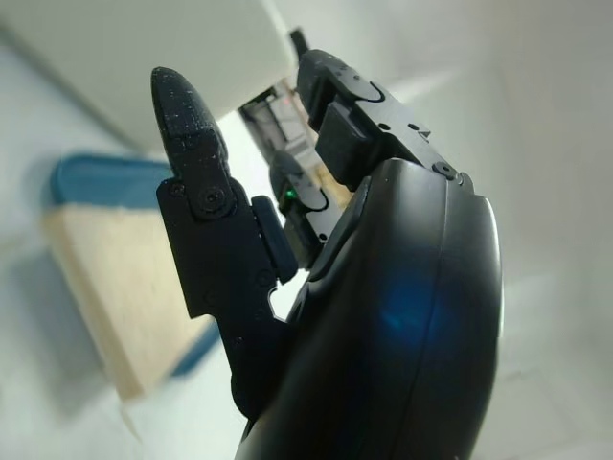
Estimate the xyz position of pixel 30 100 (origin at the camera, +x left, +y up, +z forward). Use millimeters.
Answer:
(185, 87, 195)

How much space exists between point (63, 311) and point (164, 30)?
0.202 meters

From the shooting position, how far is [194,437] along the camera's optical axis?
213 millimetres

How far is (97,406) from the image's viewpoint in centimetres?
16.0

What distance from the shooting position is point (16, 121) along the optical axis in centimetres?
18.1

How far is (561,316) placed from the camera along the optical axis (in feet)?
8.349

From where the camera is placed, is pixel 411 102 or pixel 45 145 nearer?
pixel 45 145

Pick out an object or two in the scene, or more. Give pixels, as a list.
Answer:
- bread (106, 288)

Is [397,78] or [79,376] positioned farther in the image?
[397,78]

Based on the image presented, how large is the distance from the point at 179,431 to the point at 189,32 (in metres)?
0.291

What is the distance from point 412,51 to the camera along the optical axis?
9.430ft

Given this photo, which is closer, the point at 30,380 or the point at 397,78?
the point at 30,380

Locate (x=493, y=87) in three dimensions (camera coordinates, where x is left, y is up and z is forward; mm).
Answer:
(-1845, 1283, 2664)

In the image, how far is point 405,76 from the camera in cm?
296.1

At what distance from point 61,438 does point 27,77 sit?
0.764 feet

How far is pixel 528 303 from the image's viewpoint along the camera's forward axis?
270.2cm

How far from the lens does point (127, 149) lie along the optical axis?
0.862ft

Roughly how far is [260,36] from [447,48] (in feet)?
10.829
